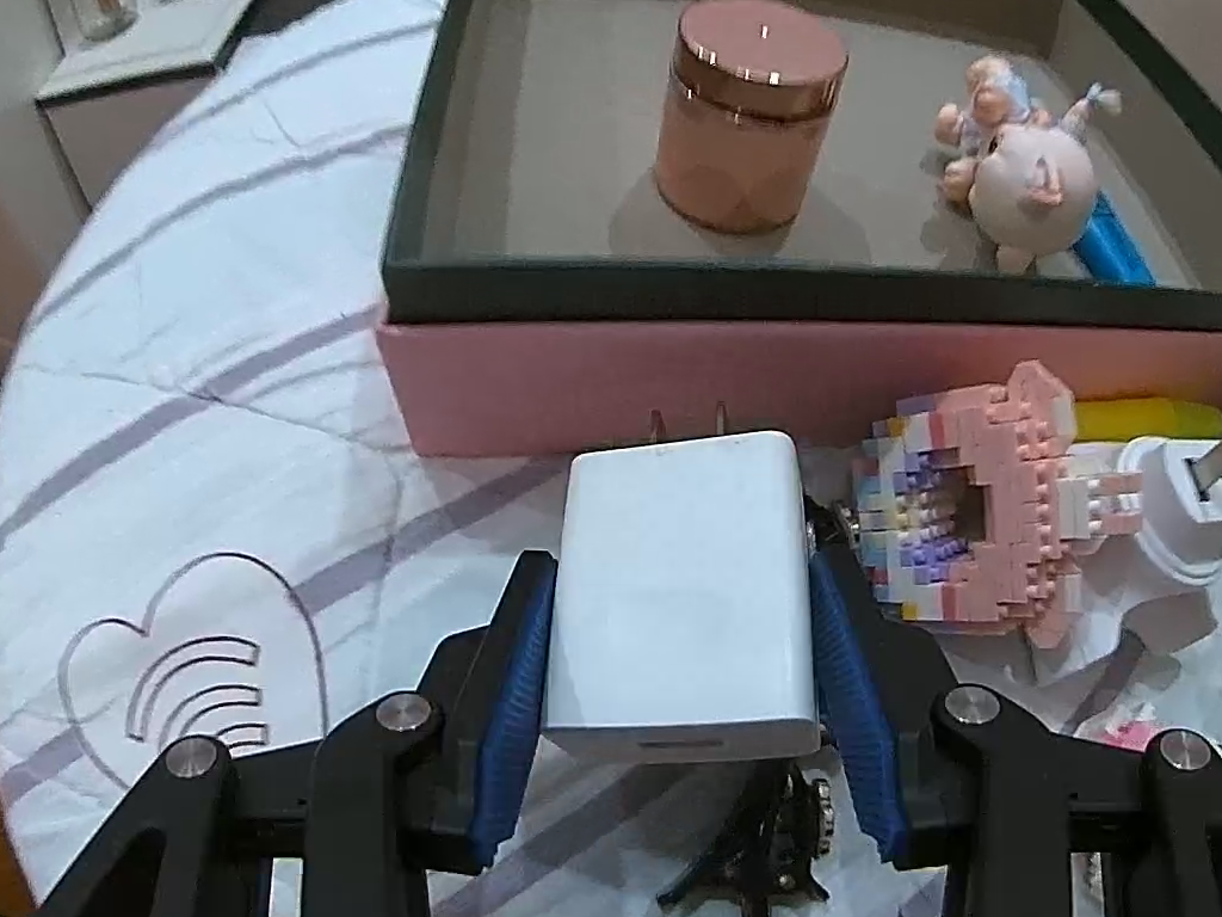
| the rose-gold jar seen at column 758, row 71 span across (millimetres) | 43 |
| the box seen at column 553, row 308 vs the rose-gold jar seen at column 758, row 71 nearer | box |
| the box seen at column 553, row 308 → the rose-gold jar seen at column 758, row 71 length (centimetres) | 8.5 |
